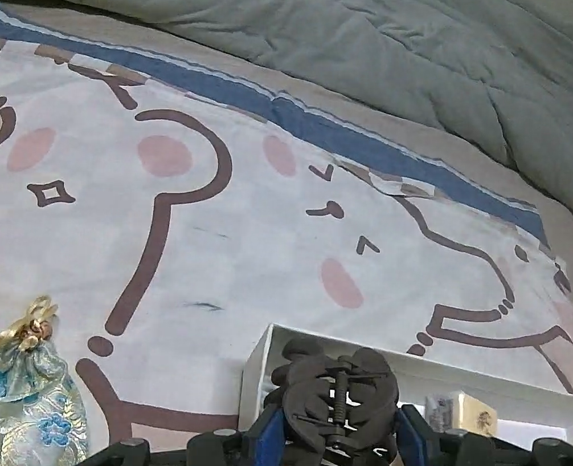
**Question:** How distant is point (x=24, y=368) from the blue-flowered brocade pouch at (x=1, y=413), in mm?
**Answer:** 25 millimeters

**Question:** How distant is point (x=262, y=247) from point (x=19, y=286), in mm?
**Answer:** 170 millimeters

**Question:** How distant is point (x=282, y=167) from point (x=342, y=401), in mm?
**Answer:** 258 millimeters

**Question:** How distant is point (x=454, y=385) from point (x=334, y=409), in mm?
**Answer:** 149 millimeters

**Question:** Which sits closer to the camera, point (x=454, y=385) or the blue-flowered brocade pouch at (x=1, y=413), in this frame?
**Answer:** the blue-flowered brocade pouch at (x=1, y=413)

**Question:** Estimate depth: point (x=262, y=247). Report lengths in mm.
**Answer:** 308 millimeters

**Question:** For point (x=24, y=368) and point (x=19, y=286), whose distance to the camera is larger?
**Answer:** point (x=19, y=286)

